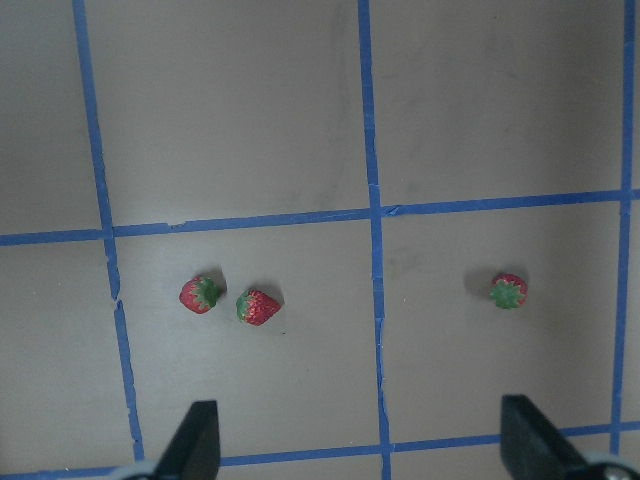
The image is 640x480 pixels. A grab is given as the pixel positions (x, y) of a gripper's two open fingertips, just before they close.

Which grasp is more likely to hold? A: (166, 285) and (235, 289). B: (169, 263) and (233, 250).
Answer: A

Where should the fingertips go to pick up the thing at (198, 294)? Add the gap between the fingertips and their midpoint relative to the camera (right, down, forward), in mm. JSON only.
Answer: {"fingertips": [[177, 275], [225, 309]], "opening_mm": 53, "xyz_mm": [-110, 47, 425]}

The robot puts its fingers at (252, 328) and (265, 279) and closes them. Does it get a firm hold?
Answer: Yes

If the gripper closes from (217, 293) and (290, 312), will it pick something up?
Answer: No

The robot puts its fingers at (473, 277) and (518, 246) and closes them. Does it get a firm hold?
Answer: No

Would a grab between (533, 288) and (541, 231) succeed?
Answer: No

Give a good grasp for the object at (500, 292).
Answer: [[485, 312], [519, 263]]

